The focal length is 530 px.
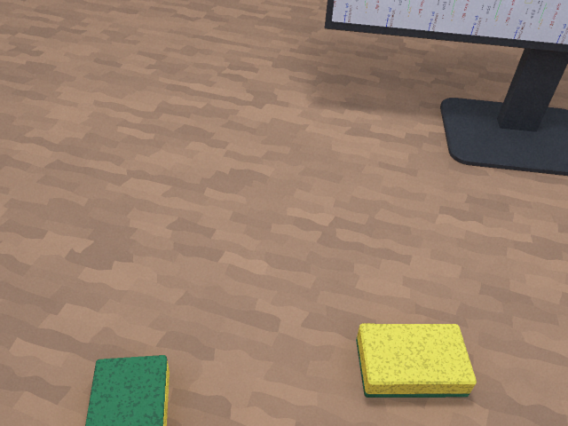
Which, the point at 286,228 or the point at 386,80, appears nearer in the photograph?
the point at 286,228

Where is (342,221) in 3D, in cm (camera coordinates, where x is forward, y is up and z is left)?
(65.7, -1.0, -7.2)

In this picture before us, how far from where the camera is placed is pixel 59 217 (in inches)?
25.03

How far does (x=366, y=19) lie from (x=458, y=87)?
28.2 cm

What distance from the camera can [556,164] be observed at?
748mm

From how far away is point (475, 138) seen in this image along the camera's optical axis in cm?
78.3

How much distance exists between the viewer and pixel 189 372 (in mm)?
499

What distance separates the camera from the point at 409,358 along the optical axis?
49.1 centimetres

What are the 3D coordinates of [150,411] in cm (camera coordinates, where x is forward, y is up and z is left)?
(44.0, -16.4, 11.1)

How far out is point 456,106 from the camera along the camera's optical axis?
845 millimetres

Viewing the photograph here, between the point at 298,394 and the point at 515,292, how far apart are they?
27.5 centimetres

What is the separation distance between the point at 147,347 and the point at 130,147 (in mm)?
327

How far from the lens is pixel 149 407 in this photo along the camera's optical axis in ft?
1.452

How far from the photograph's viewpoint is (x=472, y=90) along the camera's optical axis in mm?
903

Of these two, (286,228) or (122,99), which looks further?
(122,99)

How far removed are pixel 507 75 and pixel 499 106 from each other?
0.131 m

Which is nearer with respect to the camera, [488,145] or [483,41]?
[483,41]
